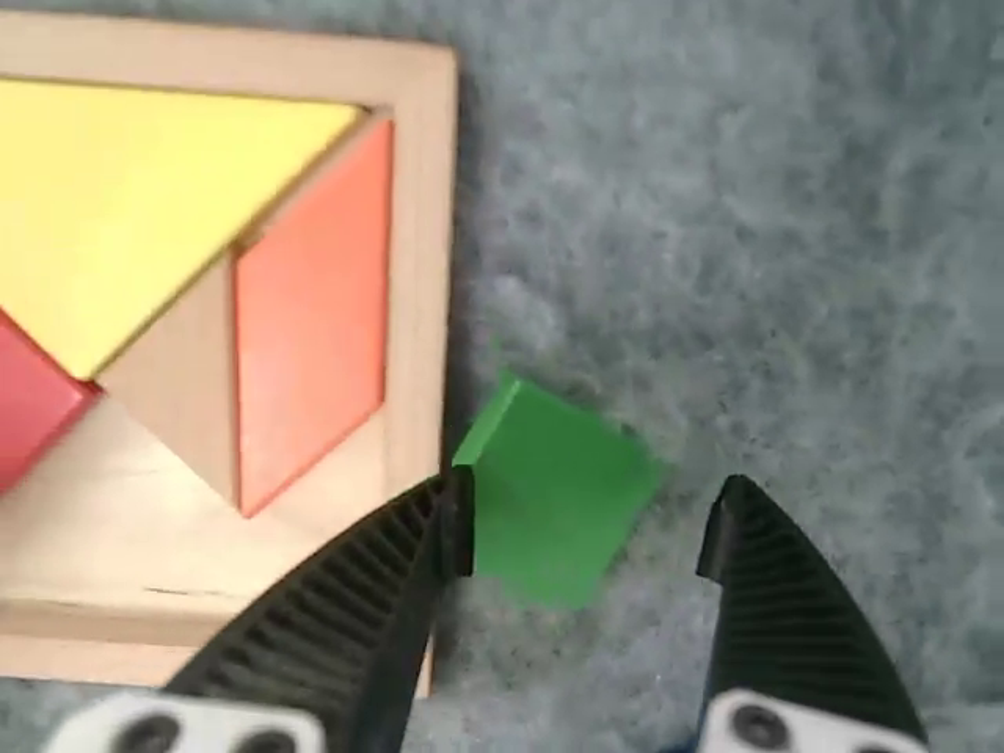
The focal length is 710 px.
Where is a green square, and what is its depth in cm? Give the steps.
Location: (557, 487)
Endpoints: (492, 576), (592, 411)
Apparent span = sqrt((592 - 492)^2 + (576 - 411)^2) = 193 px
Real span ≈ 3.7 cm
Distance = focal length * real span / apparent span = 710 * 3.7 / 193 = 13.6 cm
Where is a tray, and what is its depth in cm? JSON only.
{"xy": [422, 236], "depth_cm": 12.3}
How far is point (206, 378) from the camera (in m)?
0.131
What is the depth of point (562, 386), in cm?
13.7
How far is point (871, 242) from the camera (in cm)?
12.9
